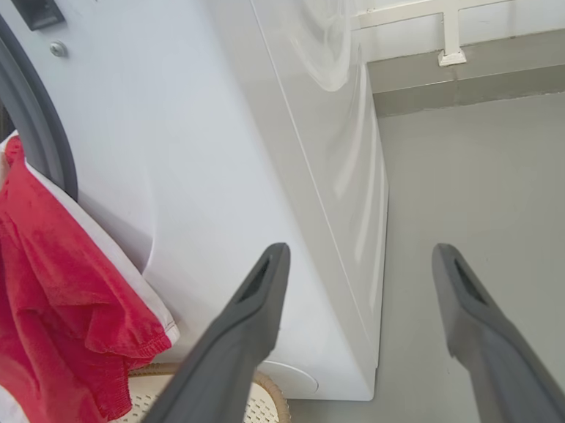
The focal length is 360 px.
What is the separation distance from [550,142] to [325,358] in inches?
25.41

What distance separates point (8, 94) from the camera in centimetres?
24.3

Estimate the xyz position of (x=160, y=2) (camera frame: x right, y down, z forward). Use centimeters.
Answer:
(-5.3, -9.1, 16.1)

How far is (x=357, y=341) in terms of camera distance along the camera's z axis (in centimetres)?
37.3

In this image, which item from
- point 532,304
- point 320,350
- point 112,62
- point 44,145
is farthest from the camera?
point 532,304

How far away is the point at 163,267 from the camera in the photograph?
0.308m

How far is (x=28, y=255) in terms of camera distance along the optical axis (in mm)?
302

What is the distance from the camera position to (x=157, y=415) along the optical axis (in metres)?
0.062

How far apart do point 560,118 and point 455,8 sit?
0.391m

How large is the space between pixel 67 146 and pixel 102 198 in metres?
0.045

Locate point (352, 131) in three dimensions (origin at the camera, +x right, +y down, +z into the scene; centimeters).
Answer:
(8.4, -9.7, 42.0)

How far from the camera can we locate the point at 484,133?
74.3 cm

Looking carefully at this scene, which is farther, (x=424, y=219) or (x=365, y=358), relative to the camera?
(x=424, y=219)

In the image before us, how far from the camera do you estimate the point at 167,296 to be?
33.9 cm

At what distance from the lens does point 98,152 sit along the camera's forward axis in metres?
0.261

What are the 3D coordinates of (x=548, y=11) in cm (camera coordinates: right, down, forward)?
(74.3, -56.8, 85.5)

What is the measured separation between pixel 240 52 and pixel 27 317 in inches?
10.60

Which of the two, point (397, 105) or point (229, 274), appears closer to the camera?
point (229, 274)

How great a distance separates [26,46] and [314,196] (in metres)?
0.196

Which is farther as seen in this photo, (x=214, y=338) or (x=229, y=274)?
(x=229, y=274)

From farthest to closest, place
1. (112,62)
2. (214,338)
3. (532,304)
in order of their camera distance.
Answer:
1. (532,304)
2. (112,62)
3. (214,338)

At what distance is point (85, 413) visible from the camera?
356 mm

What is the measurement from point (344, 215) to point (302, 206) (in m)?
0.111
